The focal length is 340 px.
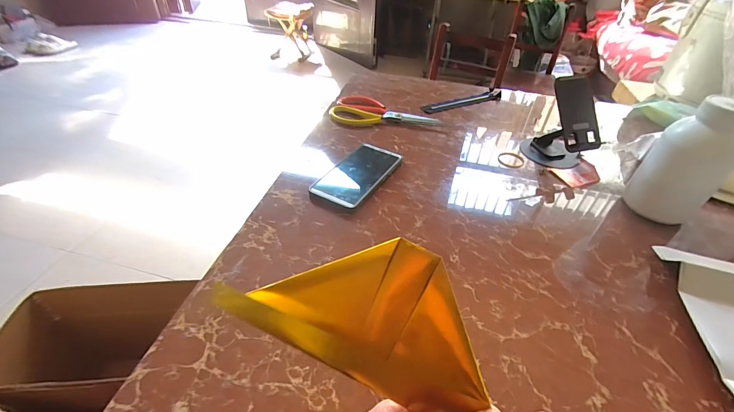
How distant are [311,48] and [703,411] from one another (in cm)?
260.9

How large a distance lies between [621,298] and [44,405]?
952mm

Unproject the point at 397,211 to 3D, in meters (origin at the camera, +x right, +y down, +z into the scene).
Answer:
(0.042, 0.007, 0.461)

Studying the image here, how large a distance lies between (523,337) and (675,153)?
31.2 centimetres

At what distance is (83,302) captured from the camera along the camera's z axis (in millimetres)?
708

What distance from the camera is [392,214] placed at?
45.6 centimetres

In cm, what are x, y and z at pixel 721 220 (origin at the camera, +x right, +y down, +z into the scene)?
(50.9, 2.1, 48.8)

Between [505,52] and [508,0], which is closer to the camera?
[505,52]

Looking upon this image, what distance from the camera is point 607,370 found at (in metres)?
0.31

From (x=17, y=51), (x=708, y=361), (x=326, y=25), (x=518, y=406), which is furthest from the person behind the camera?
(x=326, y=25)

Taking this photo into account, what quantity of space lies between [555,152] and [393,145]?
0.922ft

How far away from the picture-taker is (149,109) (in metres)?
1.76

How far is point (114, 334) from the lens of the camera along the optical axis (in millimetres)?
779

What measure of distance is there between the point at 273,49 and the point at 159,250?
64.48 inches

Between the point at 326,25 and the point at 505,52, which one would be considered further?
the point at 326,25

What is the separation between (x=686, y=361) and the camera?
32.1cm

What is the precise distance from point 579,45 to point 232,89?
220.2 centimetres

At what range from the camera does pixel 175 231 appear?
1413mm

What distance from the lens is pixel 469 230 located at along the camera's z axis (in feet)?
1.44

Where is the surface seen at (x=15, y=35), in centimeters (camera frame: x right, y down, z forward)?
(-198.7, -96.6, 192.2)

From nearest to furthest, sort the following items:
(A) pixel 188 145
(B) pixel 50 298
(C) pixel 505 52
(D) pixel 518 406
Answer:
(D) pixel 518 406 → (B) pixel 50 298 → (C) pixel 505 52 → (A) pixel 188 145

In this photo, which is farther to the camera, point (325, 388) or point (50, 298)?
point (50, 298)

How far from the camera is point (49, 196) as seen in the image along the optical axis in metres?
1.23
